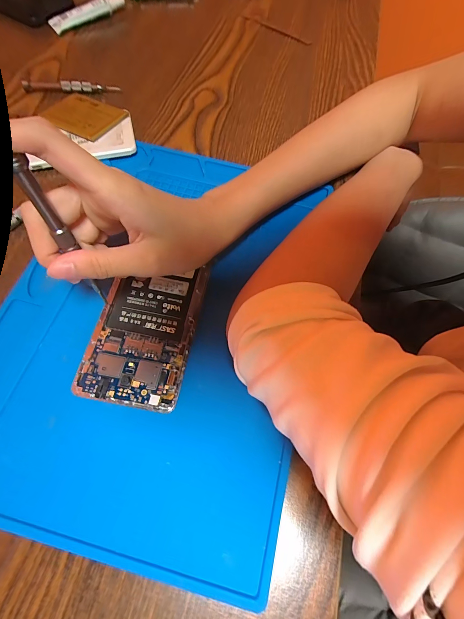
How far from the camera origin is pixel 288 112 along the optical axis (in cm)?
32.5

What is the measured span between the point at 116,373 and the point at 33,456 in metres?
0.068

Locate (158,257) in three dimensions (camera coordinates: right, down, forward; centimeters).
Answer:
(-4.5, -3.2, 17.5)

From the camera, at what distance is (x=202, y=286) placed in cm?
22.3

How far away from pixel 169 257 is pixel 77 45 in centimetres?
39.8

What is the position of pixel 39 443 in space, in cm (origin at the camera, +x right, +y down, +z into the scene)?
(-12.2, 8.5, 18.0)

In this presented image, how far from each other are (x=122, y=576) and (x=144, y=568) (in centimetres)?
1.2

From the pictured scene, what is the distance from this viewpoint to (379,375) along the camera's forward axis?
0.106m

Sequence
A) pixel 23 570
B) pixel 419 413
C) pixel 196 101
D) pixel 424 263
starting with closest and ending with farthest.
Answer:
pixel 419 413 < pixel 23 570 < pixel 196 101 < pixel 424 263

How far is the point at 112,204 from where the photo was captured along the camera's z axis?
0.150 metres

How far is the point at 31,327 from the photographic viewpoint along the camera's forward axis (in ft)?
0.689

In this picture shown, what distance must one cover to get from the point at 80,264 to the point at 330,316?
143mm

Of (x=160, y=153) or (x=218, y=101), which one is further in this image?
(x=218, y=101)

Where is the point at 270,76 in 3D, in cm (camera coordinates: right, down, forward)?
(4.9, -29.5, 36.0)

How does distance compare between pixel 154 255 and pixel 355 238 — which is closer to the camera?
pixel 154 255

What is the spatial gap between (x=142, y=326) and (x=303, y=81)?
1.206 ft

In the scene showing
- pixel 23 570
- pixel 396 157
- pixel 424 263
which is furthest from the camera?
pixel 424 263

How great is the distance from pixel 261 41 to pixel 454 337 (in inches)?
18.92

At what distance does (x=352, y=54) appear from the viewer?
1.261ft

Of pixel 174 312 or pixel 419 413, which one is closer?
pixel 419 413

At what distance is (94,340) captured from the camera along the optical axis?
0.658ft

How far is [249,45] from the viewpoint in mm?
388

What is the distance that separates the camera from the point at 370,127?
0.248 m
